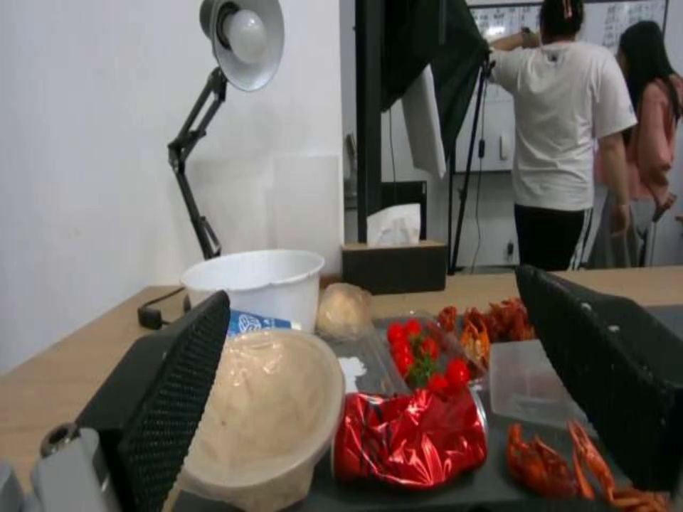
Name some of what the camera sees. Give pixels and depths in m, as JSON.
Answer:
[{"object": "dark softbox", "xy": [449, 60], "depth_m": 1.324}, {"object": "written-on whiteboard", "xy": [603, 24], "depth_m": 2.563}]

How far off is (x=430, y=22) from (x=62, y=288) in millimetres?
1023

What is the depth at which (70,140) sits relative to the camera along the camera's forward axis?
0.813 m

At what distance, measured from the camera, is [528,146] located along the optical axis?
170.2 centimetres

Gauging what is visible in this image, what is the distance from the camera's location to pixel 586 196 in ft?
5.312

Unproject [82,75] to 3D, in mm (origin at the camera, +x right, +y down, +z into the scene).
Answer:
(-605, -323, 792)

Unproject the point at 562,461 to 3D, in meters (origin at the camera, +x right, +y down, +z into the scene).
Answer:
(0.176, 0.121, 0.280)

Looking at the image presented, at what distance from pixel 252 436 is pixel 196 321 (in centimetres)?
24.9

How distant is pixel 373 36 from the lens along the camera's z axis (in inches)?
36.73

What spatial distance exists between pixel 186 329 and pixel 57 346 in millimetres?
664

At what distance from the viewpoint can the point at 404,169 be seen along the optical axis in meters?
2.856

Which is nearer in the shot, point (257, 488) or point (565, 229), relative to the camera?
point (257, 488)

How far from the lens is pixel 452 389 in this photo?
330mm

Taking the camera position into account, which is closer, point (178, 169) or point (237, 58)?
point (237, 58)

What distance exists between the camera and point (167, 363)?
0.279 feet

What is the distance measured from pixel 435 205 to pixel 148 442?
290.5 cm

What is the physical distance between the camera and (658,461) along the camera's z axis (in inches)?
2.70

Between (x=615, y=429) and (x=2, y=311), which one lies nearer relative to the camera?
(x=615, y=429)
